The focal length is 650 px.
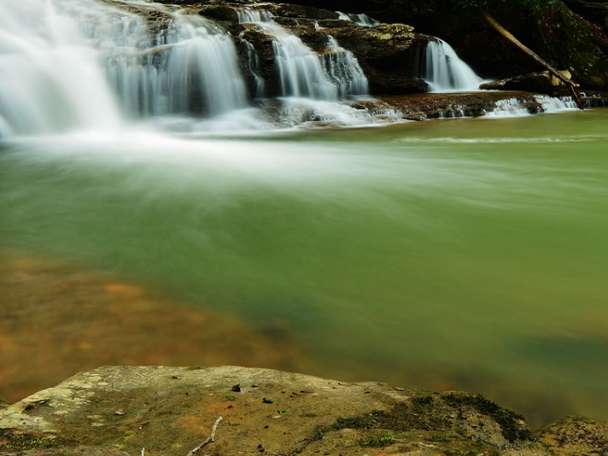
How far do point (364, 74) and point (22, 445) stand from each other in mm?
11418

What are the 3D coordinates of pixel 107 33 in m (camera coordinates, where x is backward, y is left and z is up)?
(-11.19, 3.13, 3.21)

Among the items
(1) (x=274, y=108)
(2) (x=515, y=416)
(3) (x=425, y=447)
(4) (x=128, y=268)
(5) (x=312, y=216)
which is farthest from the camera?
(1) (x=274, y=108)

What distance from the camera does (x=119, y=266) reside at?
443 cm

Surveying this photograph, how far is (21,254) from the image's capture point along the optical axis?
182 inches

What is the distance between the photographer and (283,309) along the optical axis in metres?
3.68

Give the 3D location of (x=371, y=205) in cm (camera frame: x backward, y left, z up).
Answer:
(-586, -66, 21)

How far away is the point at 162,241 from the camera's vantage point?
498 centimetres

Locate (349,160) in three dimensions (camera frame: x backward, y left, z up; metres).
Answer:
(-7.86, -0.62, 0.83)

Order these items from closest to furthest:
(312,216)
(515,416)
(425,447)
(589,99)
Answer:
1. (425,447)
2. (515,416)
3. (312,216)
4. (589,99)

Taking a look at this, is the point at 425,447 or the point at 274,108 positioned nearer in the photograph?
the point at 425,447

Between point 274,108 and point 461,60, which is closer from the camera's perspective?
point 274,108

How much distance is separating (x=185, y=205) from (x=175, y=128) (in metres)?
4.63

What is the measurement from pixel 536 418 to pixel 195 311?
6.27 ft

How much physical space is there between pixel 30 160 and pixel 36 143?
1.14 meters

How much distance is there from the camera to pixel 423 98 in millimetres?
11985

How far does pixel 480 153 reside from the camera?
8.13 meters

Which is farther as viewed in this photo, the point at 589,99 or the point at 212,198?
the point at 589,99

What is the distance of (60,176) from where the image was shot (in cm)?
713

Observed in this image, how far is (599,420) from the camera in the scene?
2.34 meters

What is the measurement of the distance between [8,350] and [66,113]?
720 centimetres

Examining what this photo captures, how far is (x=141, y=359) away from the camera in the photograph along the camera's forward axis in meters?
3.13

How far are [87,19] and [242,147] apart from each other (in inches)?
175
